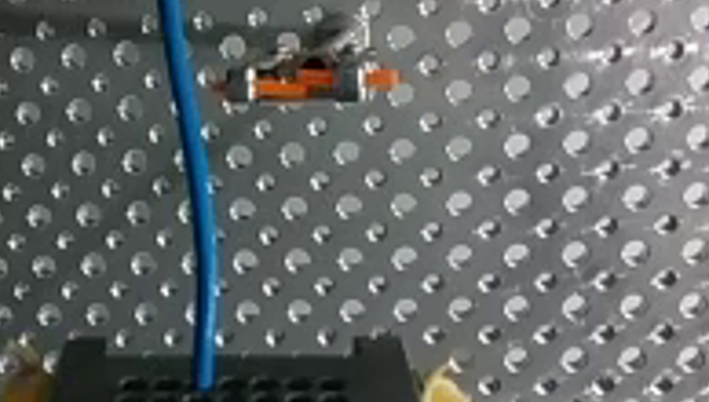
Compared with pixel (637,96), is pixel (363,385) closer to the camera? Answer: yes
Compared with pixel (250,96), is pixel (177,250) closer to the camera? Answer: no
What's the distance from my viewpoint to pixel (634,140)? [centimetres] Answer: Its depth is about 40.4 centimeters.
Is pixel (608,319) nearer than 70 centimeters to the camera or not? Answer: yes
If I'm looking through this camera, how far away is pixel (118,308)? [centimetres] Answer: It's 42.1 centimeters away.
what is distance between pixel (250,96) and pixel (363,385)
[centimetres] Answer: Just about 13.0 centimeters.
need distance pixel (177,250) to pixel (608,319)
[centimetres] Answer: About 16.1 centimeters.
